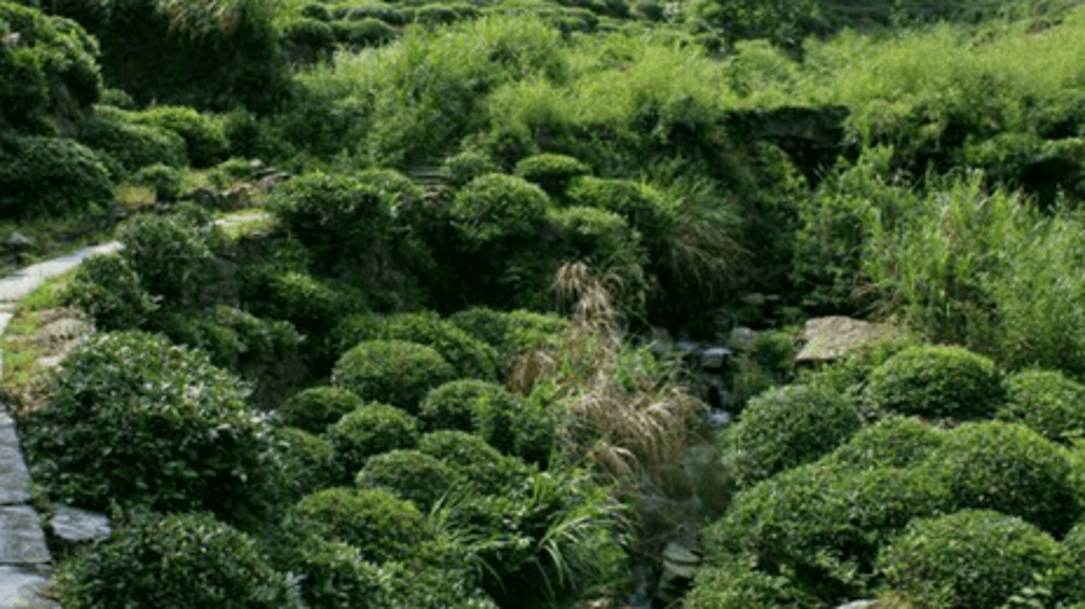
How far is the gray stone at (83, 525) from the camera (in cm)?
453.7
